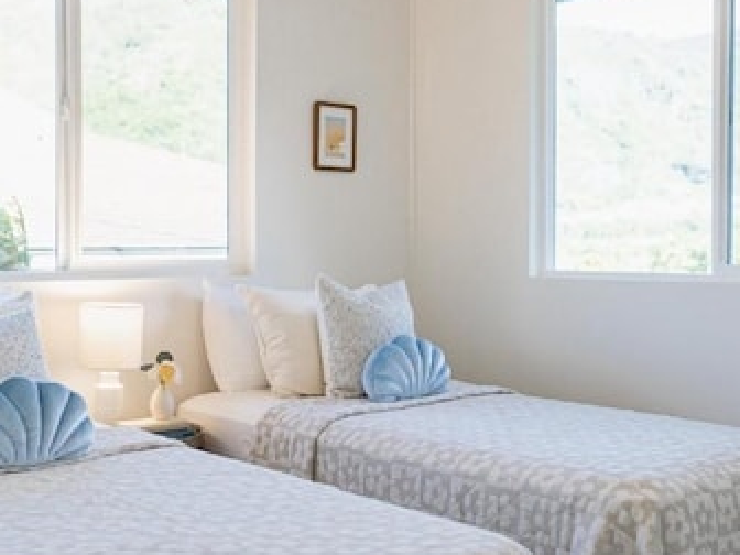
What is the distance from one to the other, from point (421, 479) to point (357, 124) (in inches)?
81.0

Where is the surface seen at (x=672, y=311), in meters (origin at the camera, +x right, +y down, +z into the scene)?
(1.13, 0.13, 3.72)

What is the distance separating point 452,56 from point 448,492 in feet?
7.82

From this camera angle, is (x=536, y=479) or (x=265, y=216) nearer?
(x=536, y=479)

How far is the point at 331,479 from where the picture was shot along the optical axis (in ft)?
9.92

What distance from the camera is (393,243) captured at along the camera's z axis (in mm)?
4585

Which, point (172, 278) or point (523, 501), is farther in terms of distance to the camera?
point (172, 278)

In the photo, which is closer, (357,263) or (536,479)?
(536,479)

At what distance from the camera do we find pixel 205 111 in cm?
396

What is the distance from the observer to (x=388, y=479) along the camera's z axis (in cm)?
285

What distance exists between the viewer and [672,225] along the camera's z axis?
3832mm

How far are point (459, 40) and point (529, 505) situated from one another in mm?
2524

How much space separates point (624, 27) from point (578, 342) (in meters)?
1.28

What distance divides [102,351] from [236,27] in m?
1.52

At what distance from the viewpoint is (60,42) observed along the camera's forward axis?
11.5 feet

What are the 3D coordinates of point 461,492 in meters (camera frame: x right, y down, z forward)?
(0.25, 0.58, 2.67)

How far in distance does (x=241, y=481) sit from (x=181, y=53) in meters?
2.08

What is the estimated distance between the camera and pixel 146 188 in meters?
3.77

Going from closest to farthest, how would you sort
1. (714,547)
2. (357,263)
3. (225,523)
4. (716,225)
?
(225,523)
(714,547)
(716,225)
(357,263)

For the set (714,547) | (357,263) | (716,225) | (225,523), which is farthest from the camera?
(357,263)

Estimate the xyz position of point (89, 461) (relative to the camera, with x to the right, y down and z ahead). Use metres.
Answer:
(-0.74, 0.49, 2.56)

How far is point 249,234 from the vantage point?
13.3 ft

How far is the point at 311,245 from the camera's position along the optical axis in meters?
4.24
